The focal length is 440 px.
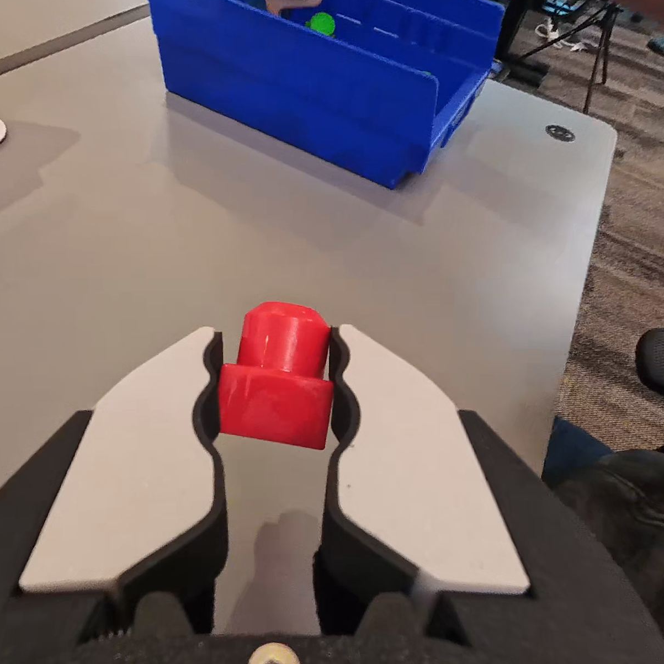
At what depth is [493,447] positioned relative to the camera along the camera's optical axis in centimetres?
8.7

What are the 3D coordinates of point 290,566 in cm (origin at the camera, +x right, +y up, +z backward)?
(-2.2, -11.8, -21.3)

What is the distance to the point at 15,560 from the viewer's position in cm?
5.7

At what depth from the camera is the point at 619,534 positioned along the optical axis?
0.349 m

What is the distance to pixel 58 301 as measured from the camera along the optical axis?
278 mm

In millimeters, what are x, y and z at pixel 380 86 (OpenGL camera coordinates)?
(34, 188, -370)

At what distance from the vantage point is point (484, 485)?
7.8 cm

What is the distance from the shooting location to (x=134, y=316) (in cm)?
28.5

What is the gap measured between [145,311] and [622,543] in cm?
38.3

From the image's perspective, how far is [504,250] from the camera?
415 mm

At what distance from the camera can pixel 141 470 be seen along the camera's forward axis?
73 mm

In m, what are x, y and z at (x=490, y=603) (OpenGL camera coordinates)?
(0.021, -0.037, -0.060)

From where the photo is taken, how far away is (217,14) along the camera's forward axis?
384 mm
